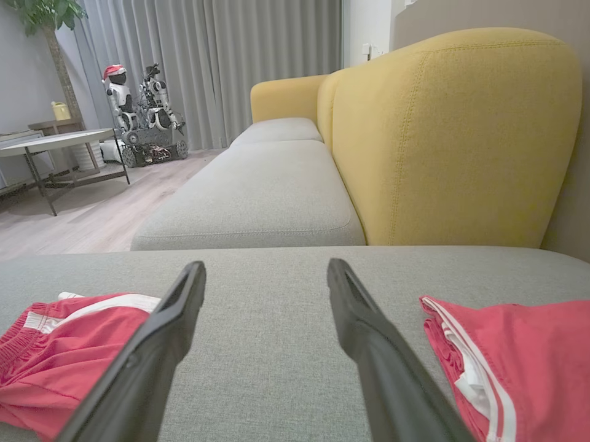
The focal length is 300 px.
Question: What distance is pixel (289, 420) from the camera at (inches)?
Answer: 8.9 inches.

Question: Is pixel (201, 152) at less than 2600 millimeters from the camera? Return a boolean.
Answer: False

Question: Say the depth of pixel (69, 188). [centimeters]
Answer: 214.1 centimeters.

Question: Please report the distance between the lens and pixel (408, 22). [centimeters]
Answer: 144.0 centimeters.

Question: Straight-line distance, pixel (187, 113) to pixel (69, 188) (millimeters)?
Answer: 1895 millimeters.

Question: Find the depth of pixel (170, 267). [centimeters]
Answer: 44.9 centimeters.

